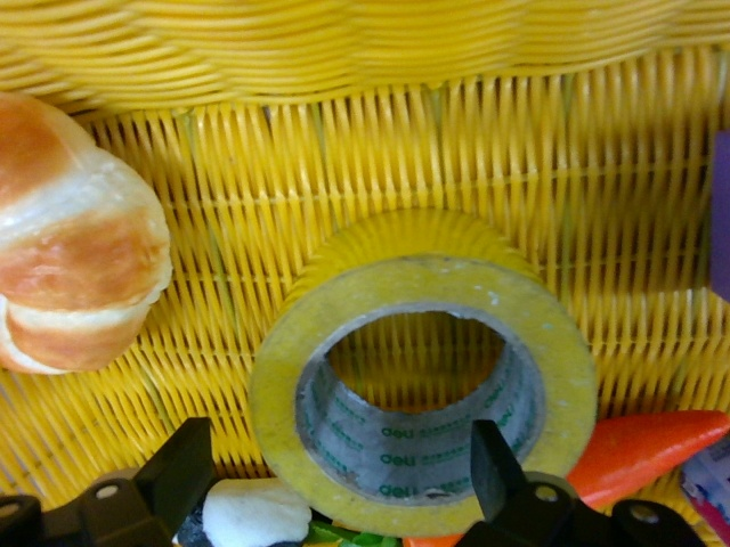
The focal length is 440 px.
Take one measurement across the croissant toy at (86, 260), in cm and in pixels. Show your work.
True size ≈ 8.1 cm
Endpoints: (86, 132), (86, 370)
Size in pixels = 370 - 132 = 238 px
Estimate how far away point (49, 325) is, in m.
0.14
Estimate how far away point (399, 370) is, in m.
0.19
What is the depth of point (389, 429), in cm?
19.0
